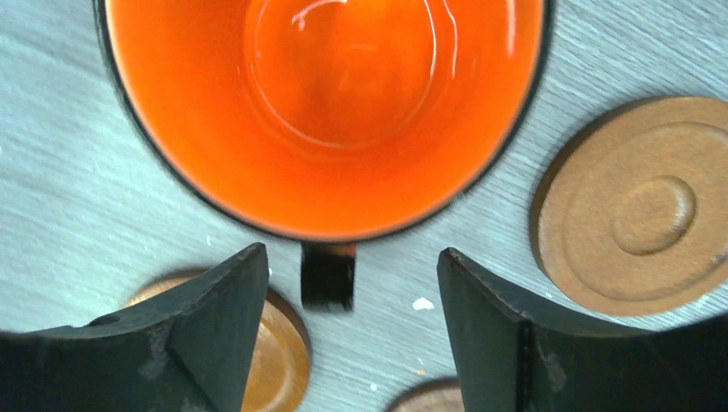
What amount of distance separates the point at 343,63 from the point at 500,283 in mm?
106

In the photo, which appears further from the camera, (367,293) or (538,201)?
(367,293)

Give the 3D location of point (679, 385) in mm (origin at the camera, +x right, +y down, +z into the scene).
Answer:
(37, 20, 43)

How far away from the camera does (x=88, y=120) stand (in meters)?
0.167

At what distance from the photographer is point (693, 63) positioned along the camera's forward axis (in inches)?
6.32

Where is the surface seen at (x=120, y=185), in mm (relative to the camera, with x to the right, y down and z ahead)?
(-115, -12, 178)

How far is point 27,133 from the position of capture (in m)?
0.169

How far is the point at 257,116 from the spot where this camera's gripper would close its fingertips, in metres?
0.068

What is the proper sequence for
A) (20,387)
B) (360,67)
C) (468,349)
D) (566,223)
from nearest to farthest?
1. (20,387)
2. (468,349)
3. (360,67)
4. (566,223)

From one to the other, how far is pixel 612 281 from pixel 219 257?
200 millimetres

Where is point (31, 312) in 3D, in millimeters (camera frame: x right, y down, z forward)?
(-179, 56, 201)

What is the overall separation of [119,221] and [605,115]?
0.772 ft

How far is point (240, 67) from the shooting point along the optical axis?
14.4cm

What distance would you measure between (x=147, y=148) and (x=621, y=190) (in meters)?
0.222

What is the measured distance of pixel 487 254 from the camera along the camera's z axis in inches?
7.49

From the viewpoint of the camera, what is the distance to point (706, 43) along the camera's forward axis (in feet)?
0.519

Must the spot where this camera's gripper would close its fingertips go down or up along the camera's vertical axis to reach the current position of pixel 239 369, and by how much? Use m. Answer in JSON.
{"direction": "down", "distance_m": 0.031}

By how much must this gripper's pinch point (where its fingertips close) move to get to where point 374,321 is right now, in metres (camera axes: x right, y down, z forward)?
(0.011, 0.043, 0.054)

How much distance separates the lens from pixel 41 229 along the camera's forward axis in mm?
185

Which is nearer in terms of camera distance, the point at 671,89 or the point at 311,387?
the point at 671,89

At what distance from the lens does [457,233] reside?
0.611 ft

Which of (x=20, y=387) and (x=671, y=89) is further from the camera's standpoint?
(x=671, y=89)

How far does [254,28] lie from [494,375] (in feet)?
0.480

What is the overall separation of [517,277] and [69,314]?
243 millimetres

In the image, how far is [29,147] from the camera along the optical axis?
171 mm

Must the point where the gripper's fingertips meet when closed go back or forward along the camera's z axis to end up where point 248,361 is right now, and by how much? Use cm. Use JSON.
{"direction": "back", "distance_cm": 2.4}

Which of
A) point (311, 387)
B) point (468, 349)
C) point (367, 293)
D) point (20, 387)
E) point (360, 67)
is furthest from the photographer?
point (311, 387)
